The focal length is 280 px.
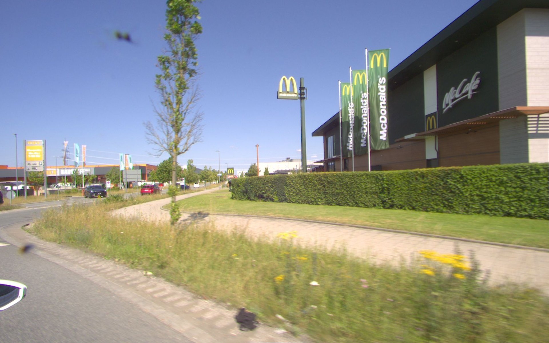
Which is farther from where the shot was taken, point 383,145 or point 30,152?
point 30,152

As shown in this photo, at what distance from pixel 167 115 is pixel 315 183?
31.3 ft

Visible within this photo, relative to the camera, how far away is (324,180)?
1407cm

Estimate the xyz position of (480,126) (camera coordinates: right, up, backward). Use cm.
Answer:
(1154, 269, -1572)

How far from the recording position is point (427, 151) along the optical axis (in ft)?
67.4

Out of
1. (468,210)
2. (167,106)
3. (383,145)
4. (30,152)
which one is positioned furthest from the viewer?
(30,152)

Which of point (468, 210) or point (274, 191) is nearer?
point (468, 210)

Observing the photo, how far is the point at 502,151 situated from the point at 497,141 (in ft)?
1.94

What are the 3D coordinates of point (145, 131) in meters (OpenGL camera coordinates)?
(-2.83, 0.96, -6.13)

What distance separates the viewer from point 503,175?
29.5 feet

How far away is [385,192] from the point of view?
12.0 metres

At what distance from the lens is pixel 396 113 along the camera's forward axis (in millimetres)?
24877

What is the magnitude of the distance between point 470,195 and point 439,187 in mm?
1012

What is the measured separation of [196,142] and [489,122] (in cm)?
1544

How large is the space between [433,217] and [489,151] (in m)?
8.69

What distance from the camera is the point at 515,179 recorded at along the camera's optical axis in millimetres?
8802

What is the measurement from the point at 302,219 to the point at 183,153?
4.55 metres

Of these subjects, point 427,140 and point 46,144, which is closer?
point 427,140

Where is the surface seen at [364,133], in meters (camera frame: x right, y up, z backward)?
(7.36, 3.43, -23.03)

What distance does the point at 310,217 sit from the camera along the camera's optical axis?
9.75 metres

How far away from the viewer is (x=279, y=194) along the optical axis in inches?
640

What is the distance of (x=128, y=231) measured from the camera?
734 cm

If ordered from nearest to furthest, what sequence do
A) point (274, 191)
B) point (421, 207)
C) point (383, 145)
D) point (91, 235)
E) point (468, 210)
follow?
1. point (91, 235)
2. point (468, 210)
3. point (421, 207)
4. point (274, 191)
5. point (383, 145)
